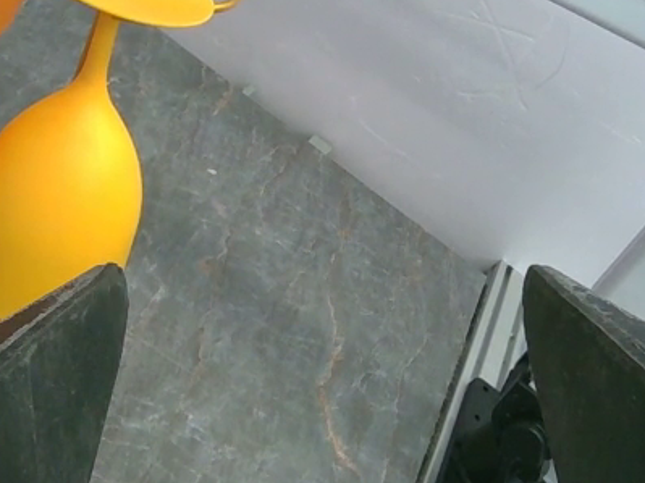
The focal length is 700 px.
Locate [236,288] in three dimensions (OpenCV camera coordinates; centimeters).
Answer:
(-8.0, 4.3, 65.8)

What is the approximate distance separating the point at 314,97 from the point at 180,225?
0.909 ft

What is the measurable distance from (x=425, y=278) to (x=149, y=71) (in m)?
0.39

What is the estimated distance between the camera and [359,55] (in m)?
0.81

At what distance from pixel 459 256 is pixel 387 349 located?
205 millimetres

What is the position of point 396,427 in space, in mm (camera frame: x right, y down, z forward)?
(68, 170, 651)

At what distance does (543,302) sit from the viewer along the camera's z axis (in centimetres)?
13.3

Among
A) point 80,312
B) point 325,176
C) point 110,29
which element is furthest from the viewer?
point 325,176

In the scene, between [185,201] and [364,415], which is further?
[185,201]

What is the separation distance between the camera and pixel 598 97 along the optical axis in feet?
2.39

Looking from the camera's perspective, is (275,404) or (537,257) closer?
(275,404)

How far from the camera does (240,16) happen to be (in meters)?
0.84

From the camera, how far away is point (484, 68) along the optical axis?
760 millimetres

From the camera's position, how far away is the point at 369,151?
85.9 cm

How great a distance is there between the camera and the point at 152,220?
658 mm

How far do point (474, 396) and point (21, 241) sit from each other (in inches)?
20.24

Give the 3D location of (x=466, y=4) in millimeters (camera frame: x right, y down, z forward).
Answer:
(154, -254, 729)

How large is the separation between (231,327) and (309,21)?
386 millimetres

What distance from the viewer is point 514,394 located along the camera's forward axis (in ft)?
1.88

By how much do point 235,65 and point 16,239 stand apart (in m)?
0.59

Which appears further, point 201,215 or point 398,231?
point 398,231

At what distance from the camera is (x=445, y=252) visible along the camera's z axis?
84.9 centimetres

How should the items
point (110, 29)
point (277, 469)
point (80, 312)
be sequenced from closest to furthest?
point (80, 312) → point (110, 29) → point (277, 469)
